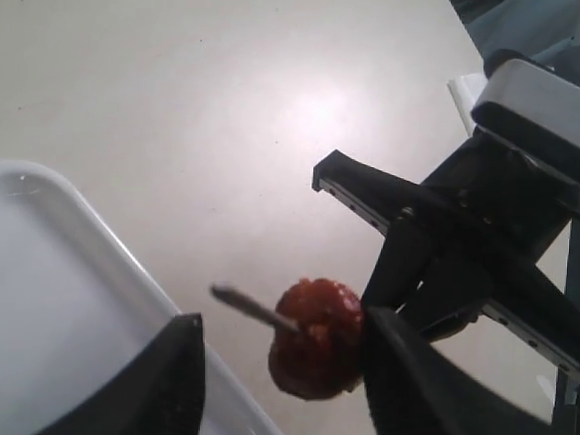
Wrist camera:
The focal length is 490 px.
[request] Along the gripper's pointing direction, how far is the fingertip plane from the white tray at pixel (61, 308)? Measure in inches. Round it.
[reply] The approach depth from the fingertips to the white tray at pixel (61, 308) is about 4 inches.
[request] How should I move, left or right, to get my gripper in line with the white tray at pixel (61, 308)?
[reply] The lateral correction needed for the white tray at pixel (61, 308) is to the left.
